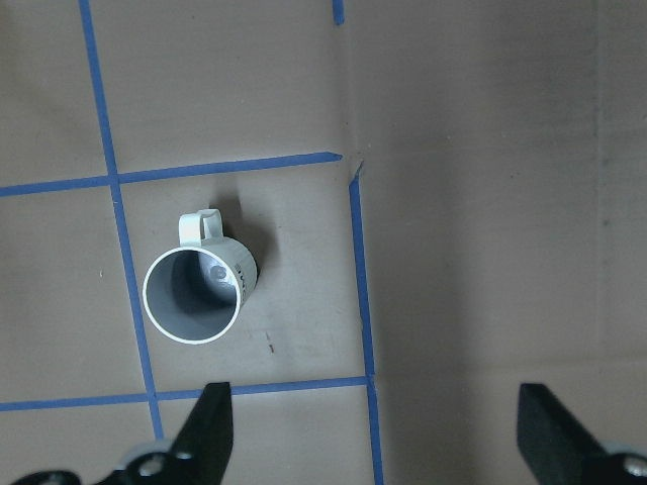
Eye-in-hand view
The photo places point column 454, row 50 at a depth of 44.2 centimeters.
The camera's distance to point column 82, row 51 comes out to 45.1 centimeters.
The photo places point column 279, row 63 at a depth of 44.8 centimeters.
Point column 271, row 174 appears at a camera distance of 46.9 centimeters.
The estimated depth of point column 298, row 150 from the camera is 46.3 centimeters.
